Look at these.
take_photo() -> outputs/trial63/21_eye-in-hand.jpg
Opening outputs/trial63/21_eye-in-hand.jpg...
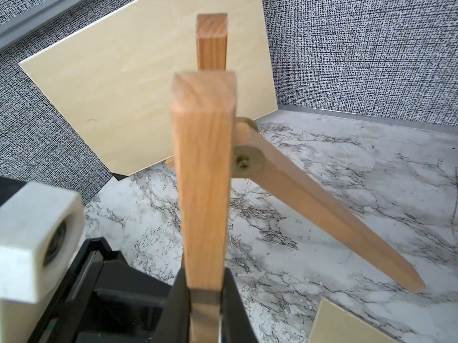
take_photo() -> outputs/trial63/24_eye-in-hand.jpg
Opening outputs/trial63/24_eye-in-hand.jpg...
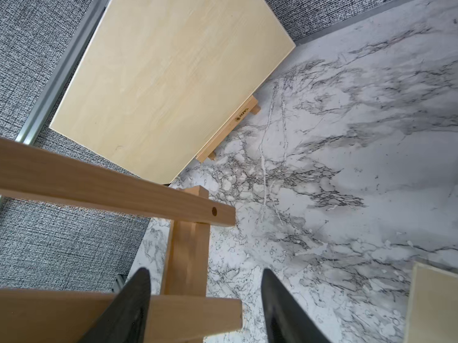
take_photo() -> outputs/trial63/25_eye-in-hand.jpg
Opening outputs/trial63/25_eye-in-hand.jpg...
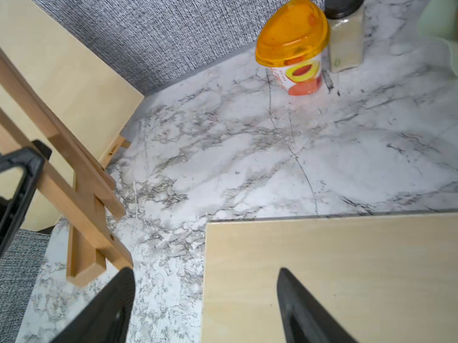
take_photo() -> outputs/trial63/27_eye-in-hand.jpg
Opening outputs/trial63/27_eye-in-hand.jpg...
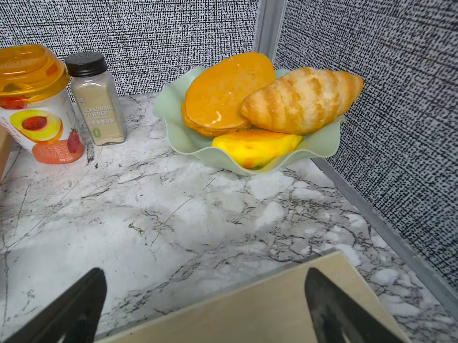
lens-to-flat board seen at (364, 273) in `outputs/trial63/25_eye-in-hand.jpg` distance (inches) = 10.2
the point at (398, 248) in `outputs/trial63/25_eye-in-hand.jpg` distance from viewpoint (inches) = 10.1
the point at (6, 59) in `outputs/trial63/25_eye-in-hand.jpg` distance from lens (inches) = 5.8
